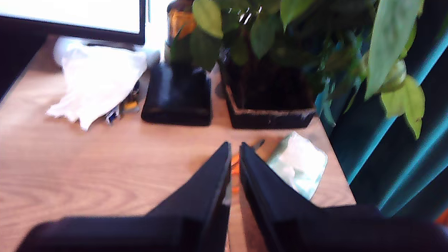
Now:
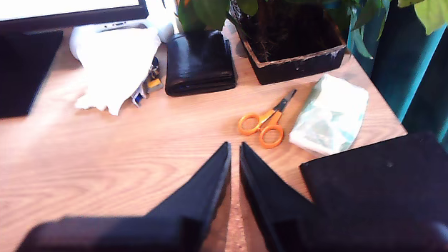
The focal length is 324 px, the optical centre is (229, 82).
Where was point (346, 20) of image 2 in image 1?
[320, 87]
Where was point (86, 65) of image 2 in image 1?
[69, 73]
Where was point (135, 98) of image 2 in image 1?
[109, 117]
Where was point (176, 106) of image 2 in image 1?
[149, 132]
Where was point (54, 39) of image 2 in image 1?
[37, 40]
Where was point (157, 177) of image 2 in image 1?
[116, 202]
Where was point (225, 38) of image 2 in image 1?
[207, 77]
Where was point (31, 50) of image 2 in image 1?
[11, 44]
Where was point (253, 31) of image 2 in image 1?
[236, 78]
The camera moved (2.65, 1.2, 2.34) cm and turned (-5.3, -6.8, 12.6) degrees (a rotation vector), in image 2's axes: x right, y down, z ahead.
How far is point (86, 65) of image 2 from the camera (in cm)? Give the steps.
Match in image 1: (69, 73)
Lens distortion: small
Without the rotation = (69, 73) rotated by (5.3, 6.8, -12.6) degrees = (112, 74)
Disparity in x = 112 - 86 = 26 px
Pixels from centre = 112 - 229 = -117 px
Depth = (focal length · move right - pixels from centre · move ahead) / disparity = (324 · 2.65 - (-117) · 2.34) / 26 = (858.6 - (-273.78)) / 26 = 1132.38 / 26 = 43.6 cm
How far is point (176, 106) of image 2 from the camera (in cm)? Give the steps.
Match in image 1: (149, 132)
Lens distortion: small
Without the rotation = (149, 132) rotated by (5.3, 6.8, -12.6) degrees = (198, 113)
Disparity in x = 198 - 176 = 22 px
Pixels from centre = 198 - 229 = -31 px
Depth = (focal length · move right - pixels from centre · move ahead) / disparity = (324 · 2.65 - (-31) · 2.34) / 22 = (858.6 - (-72.54)) / 22 = 931.14 / 22 = 42.3 cm
